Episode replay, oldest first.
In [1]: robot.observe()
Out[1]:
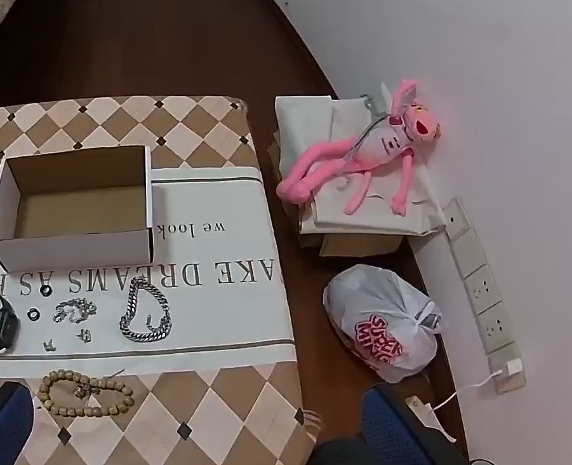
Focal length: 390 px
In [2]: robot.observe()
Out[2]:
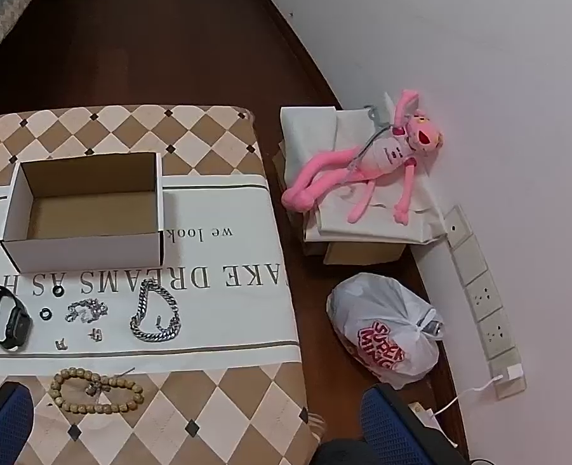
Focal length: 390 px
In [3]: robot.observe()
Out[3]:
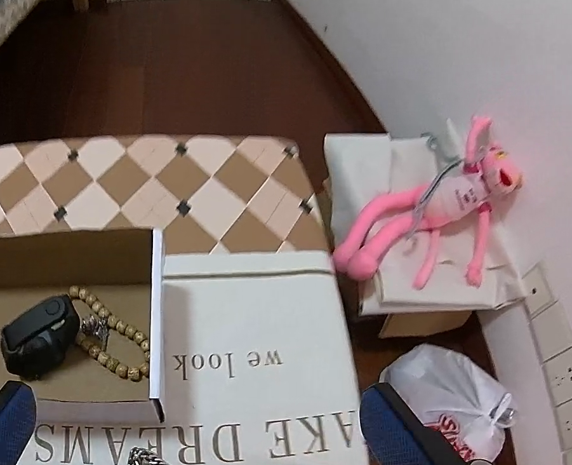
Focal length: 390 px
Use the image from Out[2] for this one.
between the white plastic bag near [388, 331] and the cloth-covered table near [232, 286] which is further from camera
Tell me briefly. The white plastic bag, it's more distant.
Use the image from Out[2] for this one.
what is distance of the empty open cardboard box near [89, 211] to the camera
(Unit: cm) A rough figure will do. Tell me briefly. 45 centimetres.
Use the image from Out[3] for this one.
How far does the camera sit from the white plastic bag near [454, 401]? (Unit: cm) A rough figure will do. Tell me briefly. Roughly 61 centimetres from the viewpoint.
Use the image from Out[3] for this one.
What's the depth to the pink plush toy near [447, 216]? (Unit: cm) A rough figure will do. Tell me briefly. About 75 centimetres from the camera.
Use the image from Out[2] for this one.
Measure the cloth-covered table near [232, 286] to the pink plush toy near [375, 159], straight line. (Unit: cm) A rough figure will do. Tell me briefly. ~63 centimetres
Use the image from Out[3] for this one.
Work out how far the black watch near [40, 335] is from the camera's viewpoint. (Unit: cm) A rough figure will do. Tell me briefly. Maybe 21 centimetres.
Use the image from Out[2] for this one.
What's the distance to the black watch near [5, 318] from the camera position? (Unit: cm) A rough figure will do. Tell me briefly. Maybe 34 centimetres.
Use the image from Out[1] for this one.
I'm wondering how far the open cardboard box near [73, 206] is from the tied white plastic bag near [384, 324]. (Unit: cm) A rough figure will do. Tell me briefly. About 63 centimetres.
